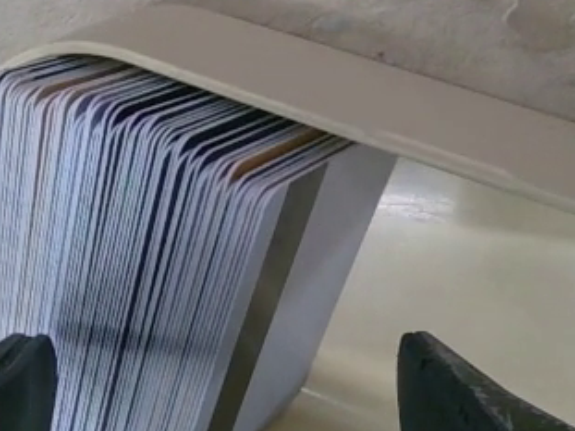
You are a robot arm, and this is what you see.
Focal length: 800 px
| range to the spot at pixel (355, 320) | 20.1 cm. |
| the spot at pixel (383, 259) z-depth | 19.0 cm. |
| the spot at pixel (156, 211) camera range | 13.4 cm. |
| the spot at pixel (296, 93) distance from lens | 13.7 cm. |
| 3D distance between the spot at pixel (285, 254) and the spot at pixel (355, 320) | 6.1 cm. |
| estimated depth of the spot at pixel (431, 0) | 16.0 cm. |
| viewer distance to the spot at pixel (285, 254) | 14.6 cm. |
